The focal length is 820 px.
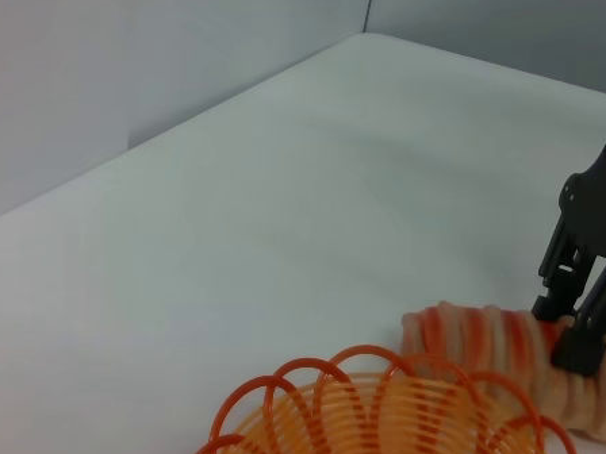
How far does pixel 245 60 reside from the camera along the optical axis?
2.192ft

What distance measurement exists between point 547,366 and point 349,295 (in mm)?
116

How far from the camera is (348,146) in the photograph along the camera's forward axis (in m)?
0.618

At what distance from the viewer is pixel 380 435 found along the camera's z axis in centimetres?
32.9

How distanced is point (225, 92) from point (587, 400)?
38.9 centimetres

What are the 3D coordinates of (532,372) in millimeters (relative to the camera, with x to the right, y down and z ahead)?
(100, 64, 372)

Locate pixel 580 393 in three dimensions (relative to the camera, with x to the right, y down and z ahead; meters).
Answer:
(0.120, 0.072, 0.371)

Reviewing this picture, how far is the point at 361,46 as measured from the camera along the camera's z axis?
82.3 centimetres

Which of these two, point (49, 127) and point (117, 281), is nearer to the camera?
point (117, 281)

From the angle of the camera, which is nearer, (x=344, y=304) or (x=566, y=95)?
(x=344, y=304)

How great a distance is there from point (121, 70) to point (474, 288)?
25.9 cm

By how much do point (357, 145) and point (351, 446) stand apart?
33.3 centimetres

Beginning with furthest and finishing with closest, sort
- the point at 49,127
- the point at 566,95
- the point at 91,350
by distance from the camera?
the point at 566,95
the point at 49,127
the point at 91,350

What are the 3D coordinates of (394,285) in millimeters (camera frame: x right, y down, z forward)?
(51, 33, 468)

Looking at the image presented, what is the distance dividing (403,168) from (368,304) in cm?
17.6

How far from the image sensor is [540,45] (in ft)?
2.698

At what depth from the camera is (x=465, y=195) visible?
0.574 m

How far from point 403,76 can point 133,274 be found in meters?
0.406

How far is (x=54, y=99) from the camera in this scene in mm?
480

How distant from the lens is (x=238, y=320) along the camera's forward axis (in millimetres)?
421

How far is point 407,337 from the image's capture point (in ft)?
1.293

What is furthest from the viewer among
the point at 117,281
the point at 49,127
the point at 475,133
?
the point at 475,133

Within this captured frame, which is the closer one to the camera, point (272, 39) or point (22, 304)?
point (22, 304)
